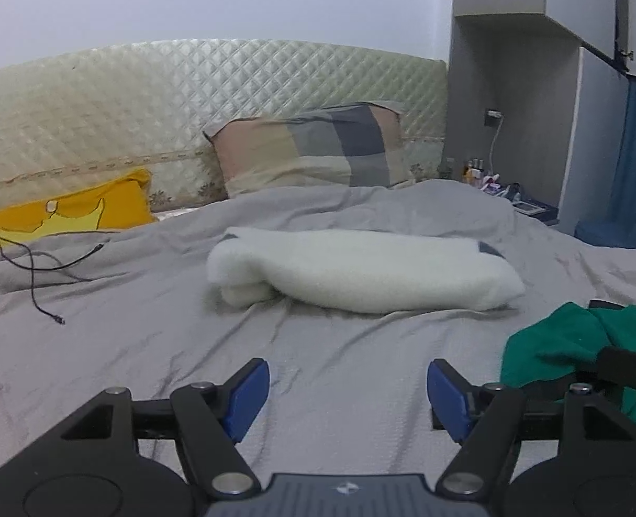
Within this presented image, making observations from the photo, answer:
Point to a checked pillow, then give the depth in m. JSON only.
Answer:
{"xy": [307, 147], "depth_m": 1.233}

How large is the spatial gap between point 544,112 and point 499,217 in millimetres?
963

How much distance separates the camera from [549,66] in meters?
1.47

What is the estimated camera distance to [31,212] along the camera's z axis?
90.4cm

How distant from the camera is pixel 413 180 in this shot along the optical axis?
150.8 cm

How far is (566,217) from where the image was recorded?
1682 mm

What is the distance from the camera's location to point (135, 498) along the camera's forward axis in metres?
0.05

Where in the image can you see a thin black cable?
(33, 268)

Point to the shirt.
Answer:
[559, 343]

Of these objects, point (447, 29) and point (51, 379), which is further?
point (447, 29)

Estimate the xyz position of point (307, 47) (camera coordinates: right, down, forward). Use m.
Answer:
(-0.051, -0.751, 1.258)

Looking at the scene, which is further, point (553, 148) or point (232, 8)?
point (553, 148)

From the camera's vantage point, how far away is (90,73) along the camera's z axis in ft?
3.19

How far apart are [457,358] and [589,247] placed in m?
0.66

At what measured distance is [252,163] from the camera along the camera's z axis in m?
1.14

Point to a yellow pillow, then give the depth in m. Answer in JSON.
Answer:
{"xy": [62, 208], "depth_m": 0.935}

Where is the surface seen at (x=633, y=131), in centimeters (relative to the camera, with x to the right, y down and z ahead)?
(189.7, -81.6, 172.5)

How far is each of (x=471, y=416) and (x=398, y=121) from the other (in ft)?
4.99

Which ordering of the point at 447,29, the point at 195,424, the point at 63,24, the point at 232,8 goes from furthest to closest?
1. the point at 447,29
2. the point at 232,8
3. the point at 63,24
4. the point at 195,424

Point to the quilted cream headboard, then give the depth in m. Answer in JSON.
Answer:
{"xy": [140, 103], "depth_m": 1.086}

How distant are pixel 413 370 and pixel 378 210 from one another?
64.2 cm

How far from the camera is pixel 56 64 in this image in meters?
0.91
